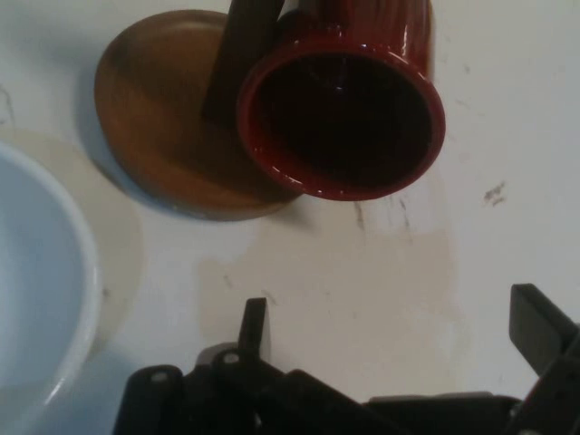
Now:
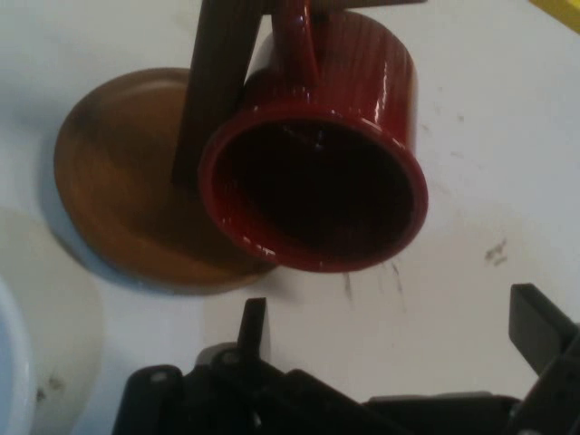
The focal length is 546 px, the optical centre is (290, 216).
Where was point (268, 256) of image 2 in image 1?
[294, 184]
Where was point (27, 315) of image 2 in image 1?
[75, 232]
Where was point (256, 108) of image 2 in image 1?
[296, 42]
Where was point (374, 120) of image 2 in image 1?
[401, 54]
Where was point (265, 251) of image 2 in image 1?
[291, 180]
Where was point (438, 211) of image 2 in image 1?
[443, 154]
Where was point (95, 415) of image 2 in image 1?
[140, 320]
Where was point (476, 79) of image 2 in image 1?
[481, 32]
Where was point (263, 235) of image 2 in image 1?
[289, 165]
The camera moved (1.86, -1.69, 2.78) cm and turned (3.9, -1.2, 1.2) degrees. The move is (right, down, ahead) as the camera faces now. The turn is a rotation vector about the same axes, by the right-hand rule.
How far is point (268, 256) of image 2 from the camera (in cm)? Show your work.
Same point in image 1: (294, 184)
Lens distortion: small
Corrected for the turn = (294, 184) rotated by (-3.9, 1.2, -1.2) degrees = (305, 221)
Disparity in x = 305 − 268 = 37 px
Pixels from centre = 305 − 290 = 15 px
Depth = (focal length × move right − pixels from centre × move ahead) ÷ disparity = (546 × 1.86 − 15 × 2.78) ÷ 37 = (1015.56 − 41.7) ÷ 37 = 973.86 ÷ 37 = 26.3 cm
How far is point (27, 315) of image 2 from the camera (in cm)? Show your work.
Same point in image 1: (75, 232)
Lens distortion: small
Corrected for the turn = (75, 232) rotated by (-3.9, 1.2, -1.2) degrees = (88, 273)
Disparity in x = 88 − 27 = 61 px
Pixels from centre = 88 − 290 = -202 px
Depth = (focal length × move right − pixels from centre × move ahead) ÷ disparity = (546 × 1.86 − (-202) × 2.78) ÷ 61 = (1015.56 − (-561.56)) ÷ 61 = 1577.12 ÷ 61 = 25.9 cm
